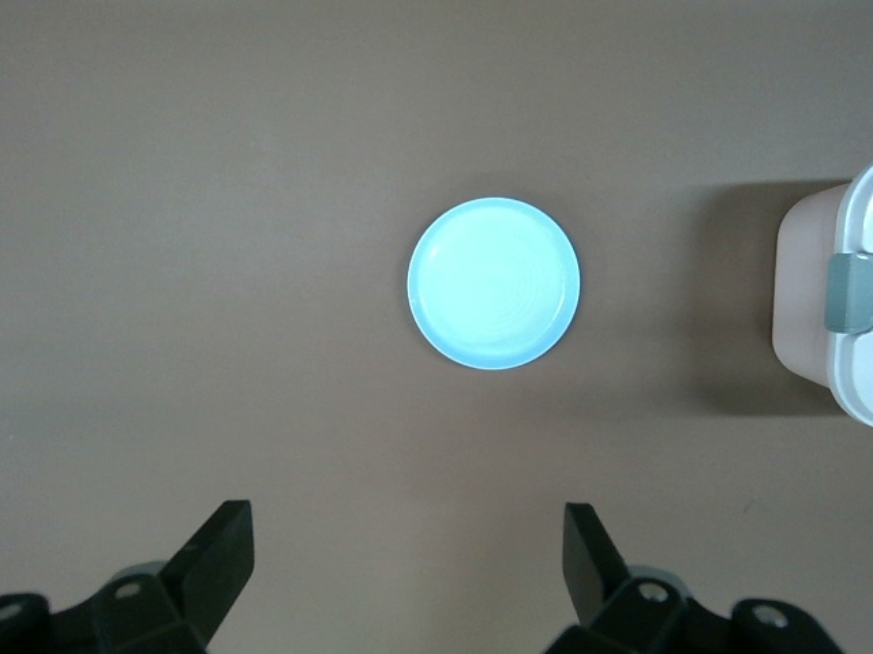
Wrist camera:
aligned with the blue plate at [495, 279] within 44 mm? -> No.
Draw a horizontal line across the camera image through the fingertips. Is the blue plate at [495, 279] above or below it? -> Above.
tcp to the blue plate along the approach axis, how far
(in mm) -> About 426 mm.
